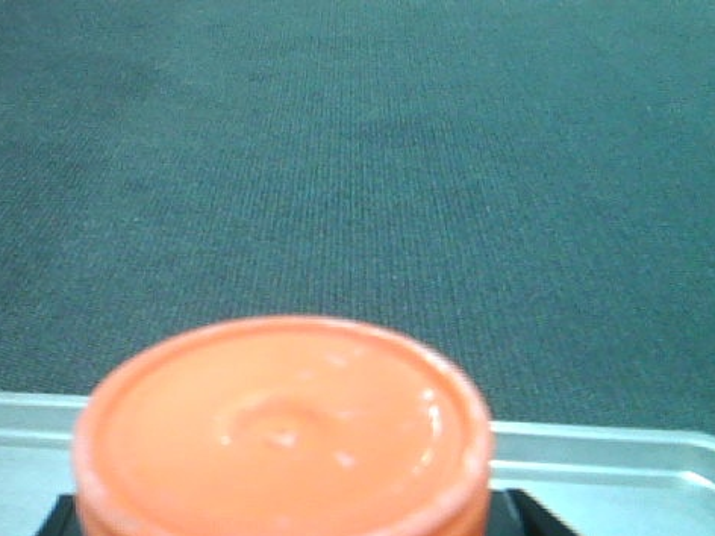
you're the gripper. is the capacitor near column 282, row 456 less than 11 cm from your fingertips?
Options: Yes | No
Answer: Yes
